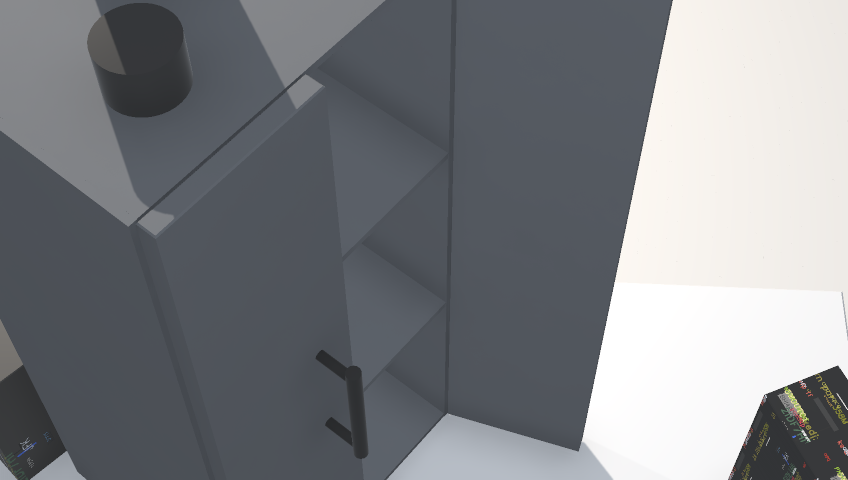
farther target (the cylinder seen at (140, 59), the point at (389, 156)):
the point at (389, 156)
foreground pick, the point at (406, 359) vs the point at (4, 67):
the point at (4, 67)
the point at (627, 245) distance from viewpoint:
7.0 ft
the point at (806, 372) distance from viewpoint:
4.3 ft
true distance the point at (729, 401) to the cylinder seen at (140, 59):
2.5 ft
camera-to-point at (729, 401) distance:
4.2 ft
